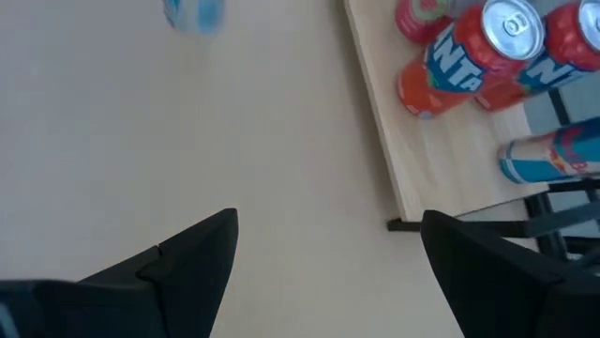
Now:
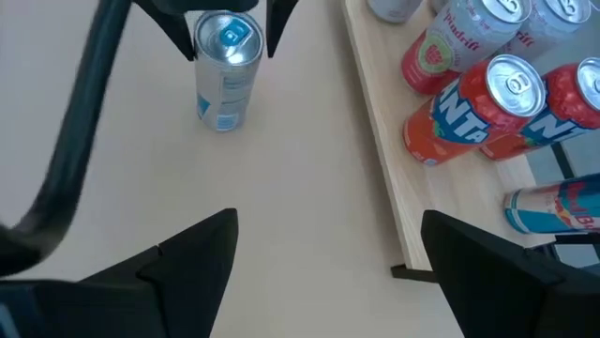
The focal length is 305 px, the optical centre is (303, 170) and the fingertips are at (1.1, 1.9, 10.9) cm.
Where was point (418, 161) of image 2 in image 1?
[413, 114]
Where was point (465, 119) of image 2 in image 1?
[460, 66]
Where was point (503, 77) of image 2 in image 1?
[500, 18]
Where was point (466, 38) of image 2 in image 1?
out of view
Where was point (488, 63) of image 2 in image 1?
[485, 4]
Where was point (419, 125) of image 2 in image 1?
[413, 76]
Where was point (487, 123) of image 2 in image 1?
[483, 69]
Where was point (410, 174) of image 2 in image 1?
[404, 128]
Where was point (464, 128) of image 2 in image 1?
[459, 75]
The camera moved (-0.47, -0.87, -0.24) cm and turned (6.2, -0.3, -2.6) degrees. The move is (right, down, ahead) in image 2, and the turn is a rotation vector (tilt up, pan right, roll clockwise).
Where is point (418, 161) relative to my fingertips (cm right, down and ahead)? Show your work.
Match in image 1: (413, 114)
Lens distortion: small
With the camera's turn undone = (413, 114) rotated by (-6.2, 0.3, 2.6) degrees = (415, 152)
Disparity in y = 152 - 161 = -9 px, too small to triangulate
Depth ≈ 34.3 cm
Right of the camera = (x - centre x) × depth / focal length = (418 - 303) × 34.3 / 305 = 12.9 cm
Down from the camera = (y - centre y) × depth / focal length = (161 - 170) × 34.3 / 305 = -1.0 cm
From the fingertips = (right, down, depth) - fingertips = (12.9, -1.0, 34.3) - (1.1, 1.9, 10.9) = (11.8, -2.9, 23.4) cm
Between the fingers? no
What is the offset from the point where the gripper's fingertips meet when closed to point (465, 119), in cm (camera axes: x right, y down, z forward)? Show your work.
Match in image 1: (460, 66)
Lens distortion: small
With the camera's turn undone = (460, 66) rotated by (-6.2, 0.3, 2.6) degrees = (461, 108)
Disparity in y = 108 - 119 = -11 px
Pixels from centre = 108 - 170 = -62 px
Depth = (focal length × move down - pixels from centre × move ahead) / disparity = (305 × (-0.87) - (-62) × (-0.24)) / (-11) = (-265.35 - 14.88) / (-11) = -280.23 / (-11) = 25.5 cm
Right of the camera ≈ 13.7 cm
Down from the camera ≈ -4.3 cm
From the fingertips = (right, down, depth) - fingertips = (13.7, -4.3, 25.5) - (1.1, 1.9, 10.9) = (12.6, -6.2, 14.6) cm
Between the fingers? no
